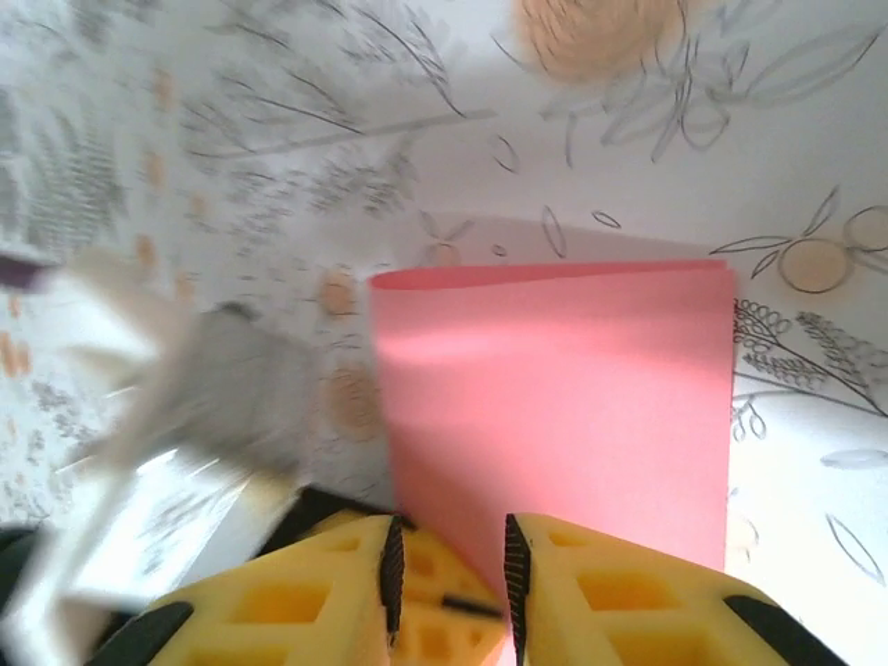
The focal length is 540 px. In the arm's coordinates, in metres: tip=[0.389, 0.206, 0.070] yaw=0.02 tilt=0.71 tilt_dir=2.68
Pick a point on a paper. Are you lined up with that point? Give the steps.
Paper: at (555, 376)
Going straight down, the gripper lands at: (585, 448)
Error right in the picture: about -0.008 m
Error up in the picture: about 0.018 m
Picture right, in the arm's axes = (cos(yaw), sin(yaw)) = (cos(0.02), sin(0.02)) = (1.000, 0.020)
Picture up, in the arm's axes = (-sin(yaw), cos(yaw)) = (-0.020, 1.000)
Move = error right * picture right + error up * picture up = -0.008 * (1.000, 0.020) + 0.018 * (-0.020, 1.000) = (-0.008, 0.018) m
New position = tip + move = (0.389, 0.206) + (-0.008, 0.018) = (0.381, 0.224) m
Distance to move = sqrt((-0.008)^2 + 0.018^2) = 0.01970 m
Lined up (within 0.02 m)? 0.01970 < 0.02, so yes
